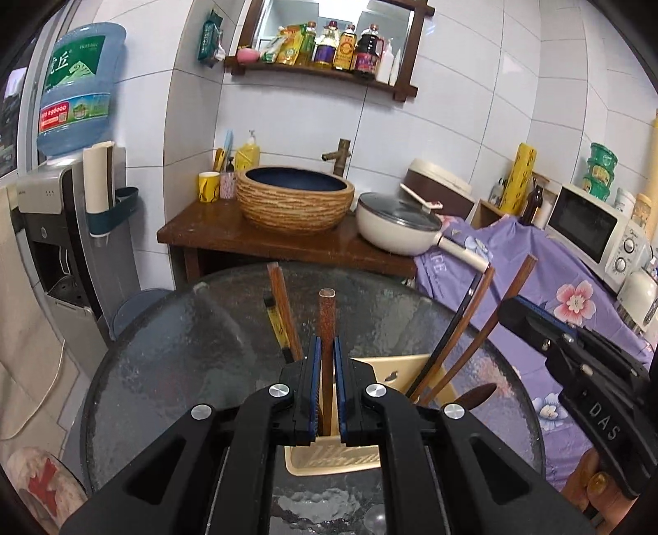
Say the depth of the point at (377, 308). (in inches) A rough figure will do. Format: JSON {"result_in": 21}
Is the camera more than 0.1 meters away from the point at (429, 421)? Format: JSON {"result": false}
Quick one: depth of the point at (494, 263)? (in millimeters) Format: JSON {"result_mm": 713}
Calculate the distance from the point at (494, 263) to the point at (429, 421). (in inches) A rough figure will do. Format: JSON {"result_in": 33}
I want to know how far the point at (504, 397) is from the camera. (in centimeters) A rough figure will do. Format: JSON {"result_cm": 36}
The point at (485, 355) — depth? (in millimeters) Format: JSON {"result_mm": 454}
